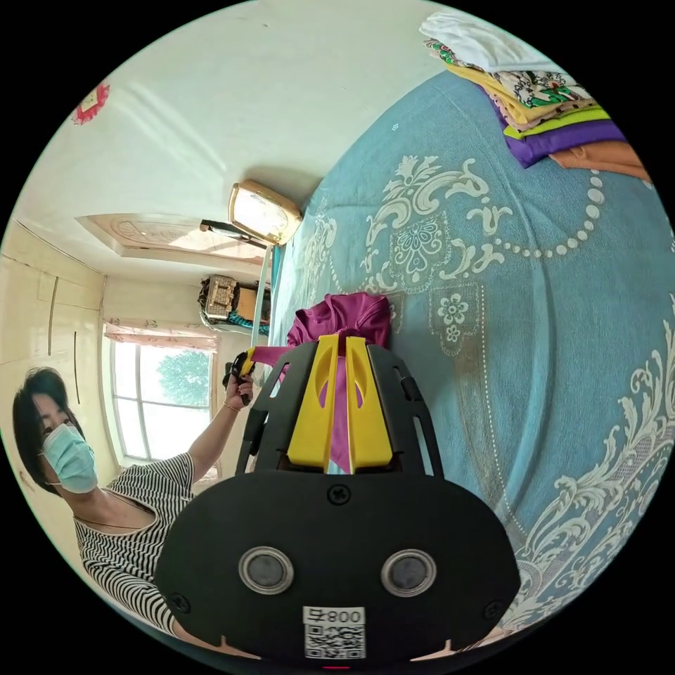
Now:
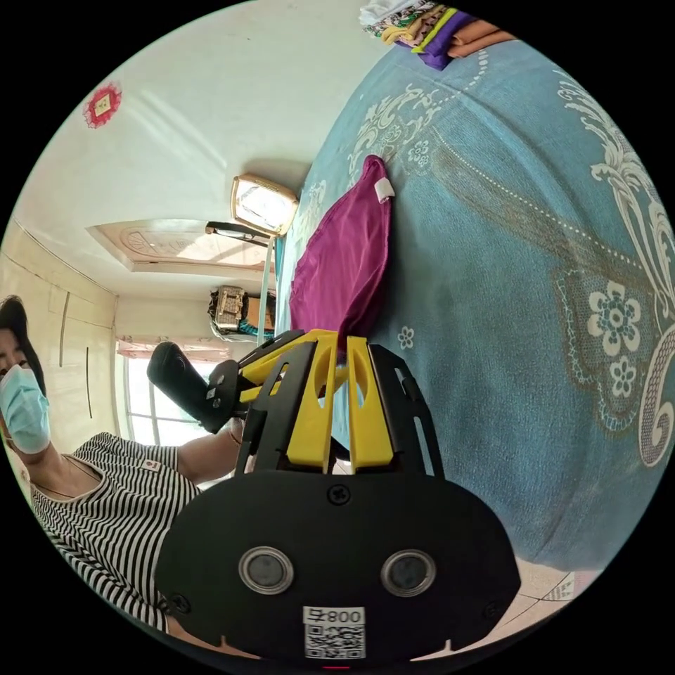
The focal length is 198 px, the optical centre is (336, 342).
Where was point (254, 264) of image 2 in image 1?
[248, 258]
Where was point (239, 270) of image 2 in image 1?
[232, 261]
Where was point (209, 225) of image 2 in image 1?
[204, 222]
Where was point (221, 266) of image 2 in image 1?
[213, 256]
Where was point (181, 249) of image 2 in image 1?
[174, 239]
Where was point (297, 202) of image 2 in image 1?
[301, 218]
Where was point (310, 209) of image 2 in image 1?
[315, 242]
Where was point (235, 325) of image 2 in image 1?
[225, 316]
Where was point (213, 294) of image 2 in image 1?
[204, 283]
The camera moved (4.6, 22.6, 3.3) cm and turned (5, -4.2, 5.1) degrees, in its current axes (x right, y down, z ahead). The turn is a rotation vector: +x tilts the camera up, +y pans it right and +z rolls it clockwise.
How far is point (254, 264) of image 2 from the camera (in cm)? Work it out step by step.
Same point in image 1: (248, 258)
Lens distortion: too large to triangulate
Depth ≈ 207.1 cm
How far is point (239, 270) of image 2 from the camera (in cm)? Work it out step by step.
Same point in image 1: (232, 261)
Lens distortion: too large to triangulate
Depth ≈ 216.1 cm
